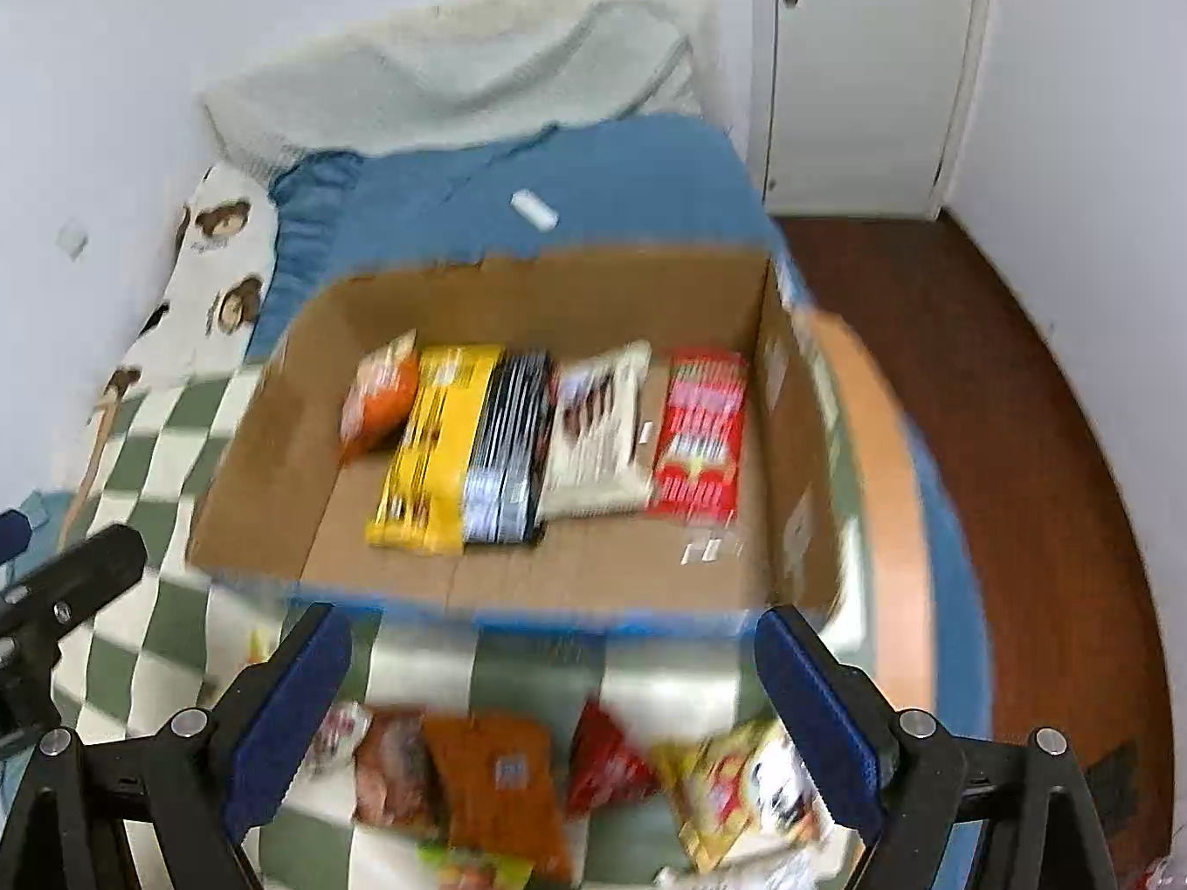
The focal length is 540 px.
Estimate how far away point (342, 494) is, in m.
0.38
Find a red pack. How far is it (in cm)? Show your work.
Location: (702, 428)
Opposite edges: (661, 430), (741, 440)
Size in pixels = √((741 - 661)² + (440 - 430)²) = 81 px
Actual size ≈ 5.4 cm
Distance = focal length × actual size / size in pixels = 540 × 5.4 / 81 = 36.0 cm
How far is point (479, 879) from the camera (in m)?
0.24
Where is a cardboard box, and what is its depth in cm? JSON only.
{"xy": [285, 519], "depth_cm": 33.7}
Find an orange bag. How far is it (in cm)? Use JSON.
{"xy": [377, 408], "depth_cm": 36.1}
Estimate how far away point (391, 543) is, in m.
0.35
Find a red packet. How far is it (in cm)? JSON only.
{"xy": [610, 770], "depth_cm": 24.2}
